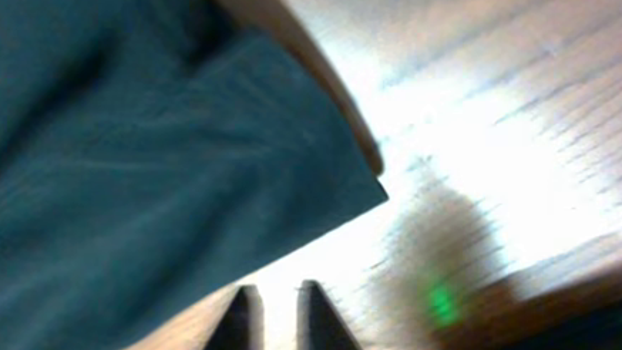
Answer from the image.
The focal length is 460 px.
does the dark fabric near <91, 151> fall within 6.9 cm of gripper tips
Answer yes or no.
no
